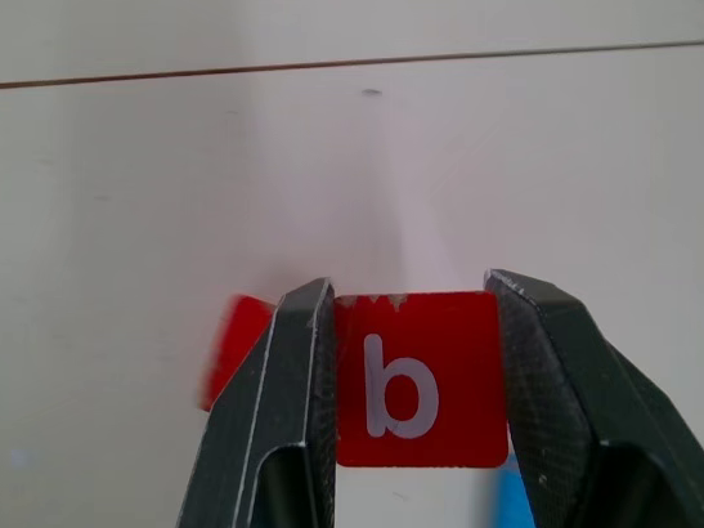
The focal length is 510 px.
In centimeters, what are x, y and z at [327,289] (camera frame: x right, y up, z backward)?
(-0.5, -0.5, -9.6)

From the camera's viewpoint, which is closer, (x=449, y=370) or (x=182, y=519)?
(x=182, y=519)

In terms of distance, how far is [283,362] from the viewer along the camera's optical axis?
2.85 inches

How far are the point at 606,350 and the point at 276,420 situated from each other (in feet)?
0.147

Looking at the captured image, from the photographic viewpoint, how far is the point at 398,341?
0.092m

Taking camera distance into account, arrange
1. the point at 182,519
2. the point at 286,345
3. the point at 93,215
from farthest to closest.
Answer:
the point at 93,215 > the point at 286,345 > the point at 182,519

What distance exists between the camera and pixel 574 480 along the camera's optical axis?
6.2cm

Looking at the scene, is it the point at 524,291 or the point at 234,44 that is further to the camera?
the point at 234,44

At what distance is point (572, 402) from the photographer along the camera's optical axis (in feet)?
0.208

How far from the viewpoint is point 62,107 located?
0.427ft

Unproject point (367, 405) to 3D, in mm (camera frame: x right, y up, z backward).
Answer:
(3, -25, -91)

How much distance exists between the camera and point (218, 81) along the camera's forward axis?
0.443 feet

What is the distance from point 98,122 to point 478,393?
11.5 centimetres

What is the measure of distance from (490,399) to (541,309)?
0.020 m

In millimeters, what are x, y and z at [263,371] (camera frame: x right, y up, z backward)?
(-12, -15, -71)

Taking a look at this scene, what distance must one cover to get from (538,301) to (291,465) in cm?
4.6

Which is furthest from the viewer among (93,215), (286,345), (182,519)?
(93,215)

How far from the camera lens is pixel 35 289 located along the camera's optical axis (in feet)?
0.409

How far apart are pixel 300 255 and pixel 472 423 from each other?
6.2cm

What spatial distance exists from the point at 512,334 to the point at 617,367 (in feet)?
0.076

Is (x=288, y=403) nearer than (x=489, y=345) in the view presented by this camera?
Yes

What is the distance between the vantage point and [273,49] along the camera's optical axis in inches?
5.41

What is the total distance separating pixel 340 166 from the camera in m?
0.135
